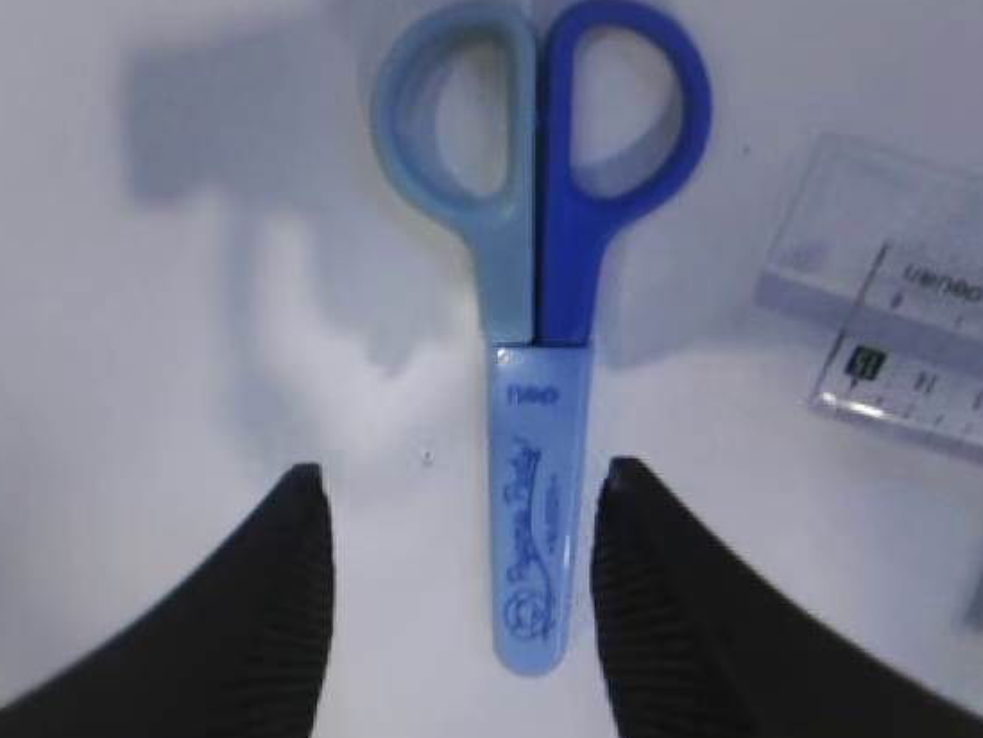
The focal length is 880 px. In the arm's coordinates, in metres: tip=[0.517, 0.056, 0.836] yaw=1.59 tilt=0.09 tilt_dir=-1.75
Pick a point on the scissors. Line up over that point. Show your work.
Scissors: pixel (538, 237)
Going straight down, the gripper lands at: (475, 352)
Error right in the image ≈ 0.010 m
Error up in the image ≈ 0.024 m
Image right, in the arm's axes = (cos(yaw), sin(yaw)) = (cos(1.59), sin(1.59)) = (-0.019, 1.000)
Image up, in the arm's axes = (-sin(yaw), cos(yaw)) = (-1.000, -0.019)
Move = error right × image right + error up × image up = 0.010 × (-0.019, 1.000) + 0.024 × (-1.000, -0.019) = (-0.024, 0.010) m
Target = tip + move = (0.517, 0.056) + (-0.024, 0.010) = (0.493, 0.066) m
Length of the move = √((-0.024)² + 0.010²) = 0.026 m
Lined up to begin with (within 0.02 m)? 0.026 ≥ 0.02, so no
